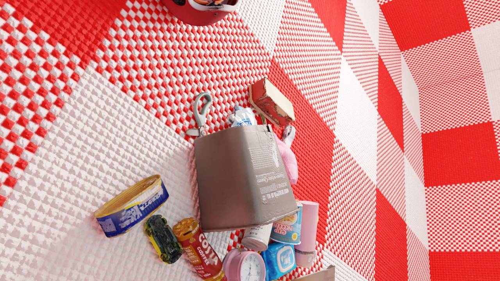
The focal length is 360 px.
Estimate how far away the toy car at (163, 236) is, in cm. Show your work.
Edge pixels: (150, 216), (176, 261)
Real size across the view: about 10.5 cm
Size in the image = sqrt((176 - 150)^2 + (261 - 216)^2) = 52 px
Distance = focal length * real size / size in the image = 360 * 10.5 / 52 = 72.7 cm
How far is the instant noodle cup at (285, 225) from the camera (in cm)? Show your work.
Edge pixels: (297, 201), (297, 244)
Real size across the view: about 12.4 cm
Size in the image = 244 - 201 = 43 px
Distance = focal length * real size / size in the image = 360 * 12.4 / 43 = 103.8 cm
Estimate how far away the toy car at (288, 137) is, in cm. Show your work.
Edge pixels: (292, 125), (287, 146)
Real size across the view: about 7.3 cm
Size in the image = sqrt((292 - 287)^2 + (146 - 125)^2) = 22 px
Distance = focal length * real size / size in the image = 360 * 7.3 / 22 = 119.5 cm
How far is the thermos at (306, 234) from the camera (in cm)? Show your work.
Edge pixels: (308, 200), (304, 267)
Real size across the view: about 20.9 cm
Size in the image = sqrt((308 - 304)^2 + (267 - 200)^2) = 67 px
Distance = focal length * real size / size in the image = 360 * 20.9 / 67 = 112.3 cm
